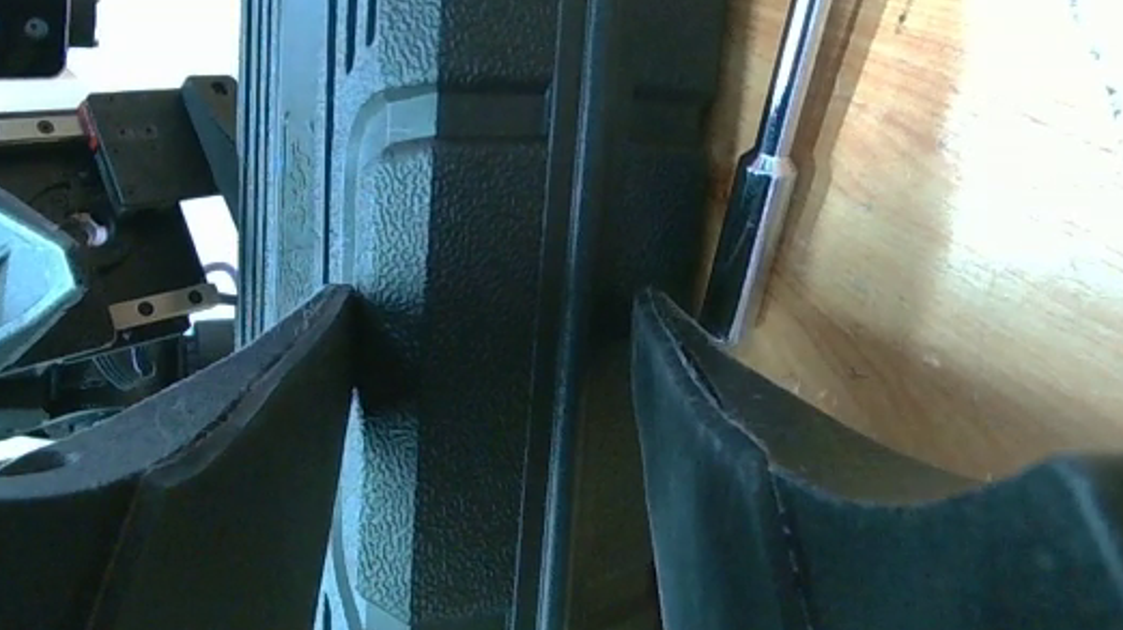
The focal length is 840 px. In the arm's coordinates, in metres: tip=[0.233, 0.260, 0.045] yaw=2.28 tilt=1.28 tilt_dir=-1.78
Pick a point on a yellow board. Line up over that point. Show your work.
Yellow board: pixel (1001, 280)
Going straight down, the gripper lands at: (497, 311)
Error right in the picture ≈ 0.067 m
Error up in the picture ≈ 0.009 m
Picture right, in the arm's axes = (cos(yaw), sin(yaw)) = (cos(2.28), sin(2.28)) = (-0.651, 0.759)
Picture up, in the arm's axes = (-sin(yaw), cos(yaw)) = (-0.759, -0.651)
Move = error right · picture right + error up · picture up = 0.067 · (-0.651, 0.759) + 0.009 · (-0.759, -0.651) = (-0.050, 0.045) m
New position = tip + move = (0.233, 0.260) + (-0.050, 0.045) = (0.183, 0.305) m
Distance to move = √((-0.050)² + 0.045²) = 0.067 m
Already lined up (within 0.02 m)? 0.067 ≥ 0.02, so no
